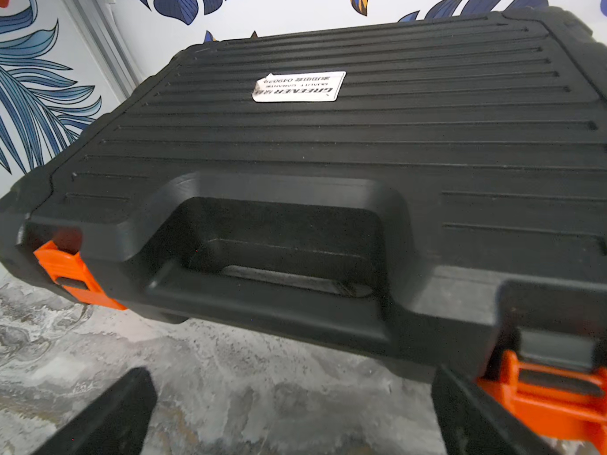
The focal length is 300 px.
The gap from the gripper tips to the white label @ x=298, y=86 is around 17.8 cm.
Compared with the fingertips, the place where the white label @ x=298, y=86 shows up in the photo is higher.
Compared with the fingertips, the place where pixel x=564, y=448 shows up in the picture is lower.
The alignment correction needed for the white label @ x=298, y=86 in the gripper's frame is 0.3 cm to the right and 7.1 cm up.
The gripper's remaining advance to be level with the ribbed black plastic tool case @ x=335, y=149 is 8.9 cm.
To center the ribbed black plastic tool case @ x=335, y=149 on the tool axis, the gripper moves 2.2 cm to the right and 4.8 cm up.
